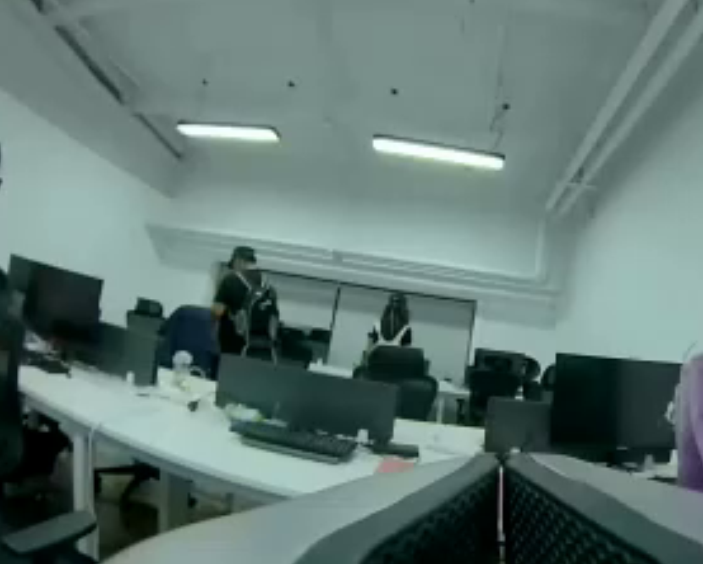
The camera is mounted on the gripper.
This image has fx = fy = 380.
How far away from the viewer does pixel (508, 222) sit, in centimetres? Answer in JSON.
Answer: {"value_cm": 409.8}
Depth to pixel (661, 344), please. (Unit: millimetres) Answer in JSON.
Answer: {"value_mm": 1724}
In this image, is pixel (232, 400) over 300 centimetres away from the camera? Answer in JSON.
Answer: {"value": false}
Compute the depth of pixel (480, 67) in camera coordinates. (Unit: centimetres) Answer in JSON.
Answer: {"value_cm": 278.6}
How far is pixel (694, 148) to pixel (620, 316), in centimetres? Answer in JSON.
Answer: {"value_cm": 137.3}
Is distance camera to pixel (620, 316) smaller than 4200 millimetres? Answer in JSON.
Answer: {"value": true}
